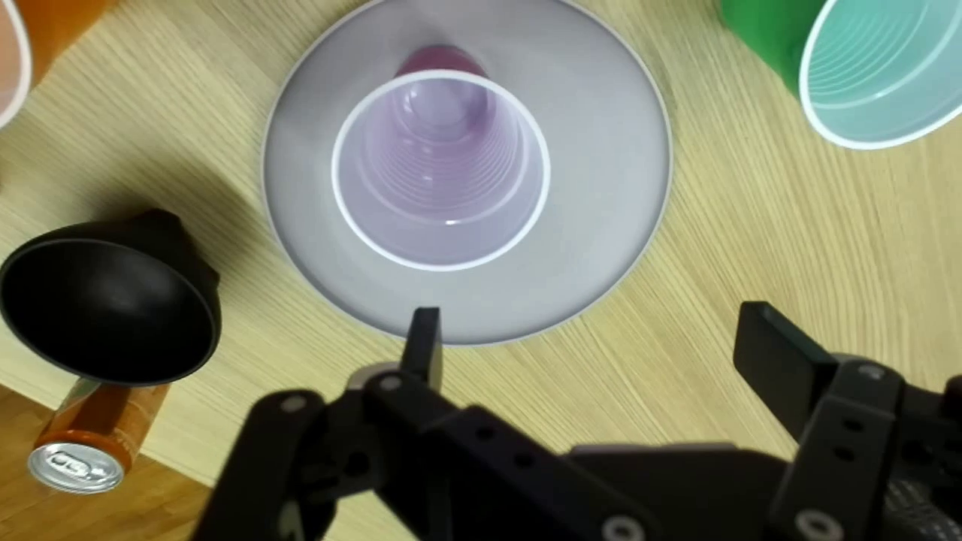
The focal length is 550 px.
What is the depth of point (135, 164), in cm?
34.4
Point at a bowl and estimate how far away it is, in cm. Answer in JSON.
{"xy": [112, 307], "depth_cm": 38.2}
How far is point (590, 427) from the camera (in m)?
0.546
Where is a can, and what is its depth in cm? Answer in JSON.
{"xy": [105, 432], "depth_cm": 35.3}
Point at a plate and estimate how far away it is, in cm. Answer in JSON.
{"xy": [601, 187], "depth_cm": 37.6}
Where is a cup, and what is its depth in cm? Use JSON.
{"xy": [443, 180], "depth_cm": 30.9}
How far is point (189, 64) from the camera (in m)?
0.312
